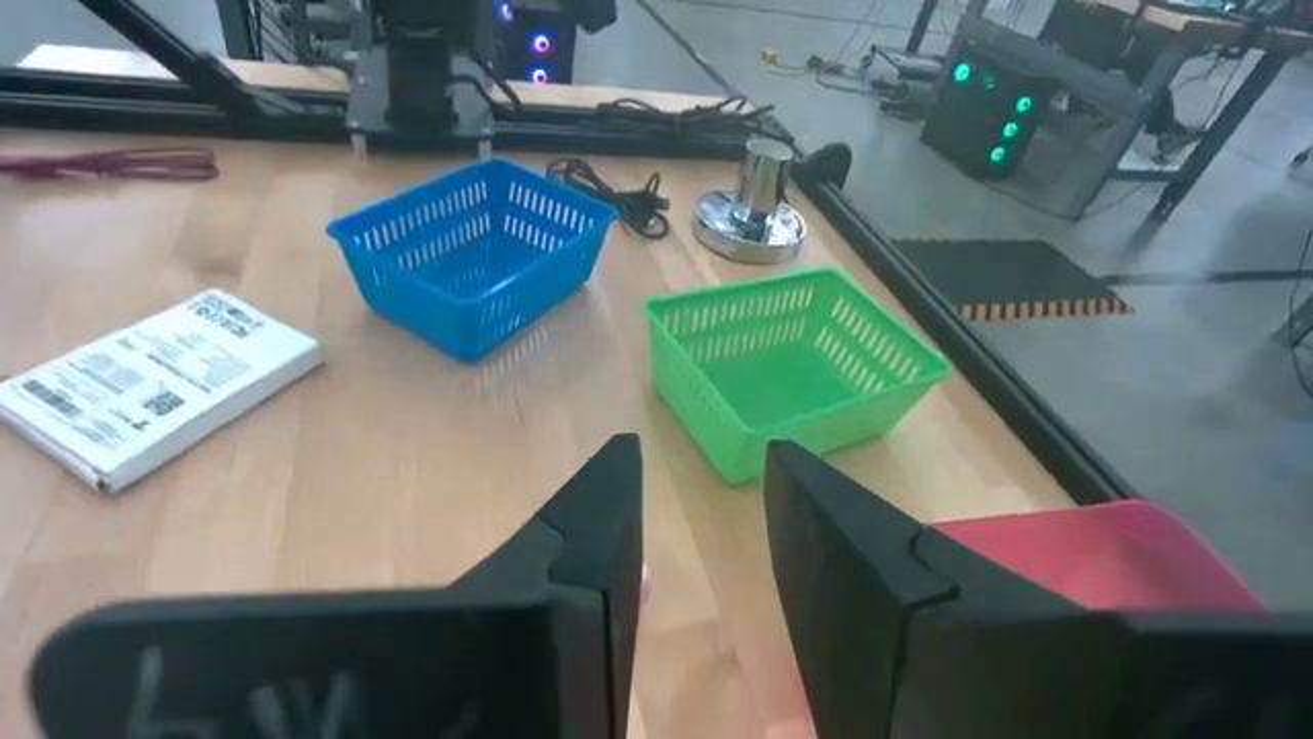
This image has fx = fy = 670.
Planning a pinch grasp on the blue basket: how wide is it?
160 mm.

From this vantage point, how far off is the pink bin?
319 mm.

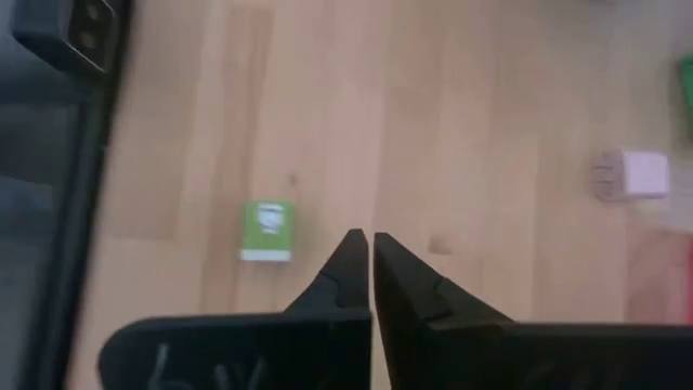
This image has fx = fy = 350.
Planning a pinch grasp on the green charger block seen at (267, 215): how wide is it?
31 mm.

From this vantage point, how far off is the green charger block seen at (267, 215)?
223 mm.

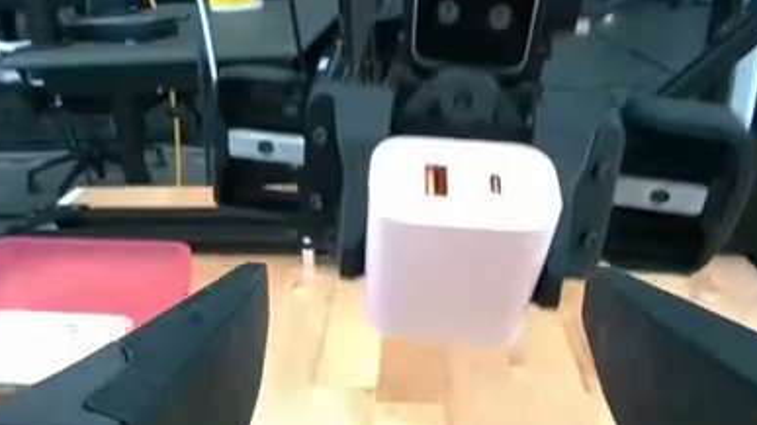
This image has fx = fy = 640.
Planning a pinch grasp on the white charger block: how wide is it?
39 mm.

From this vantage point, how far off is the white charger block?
136 mm.

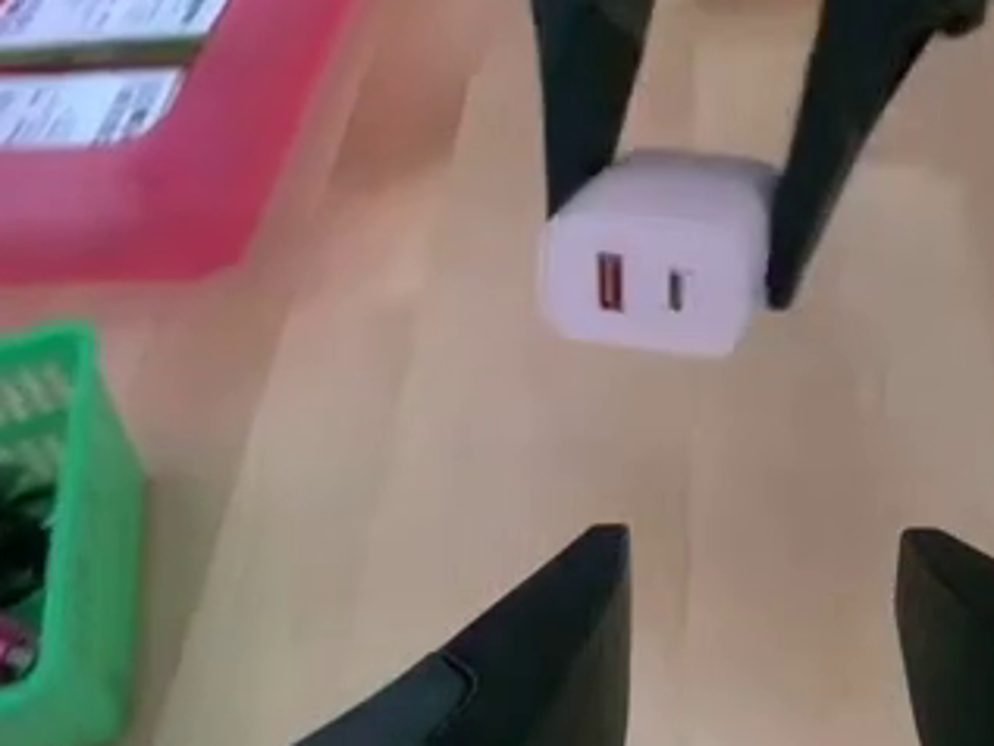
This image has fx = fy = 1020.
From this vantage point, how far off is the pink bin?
335 mm.

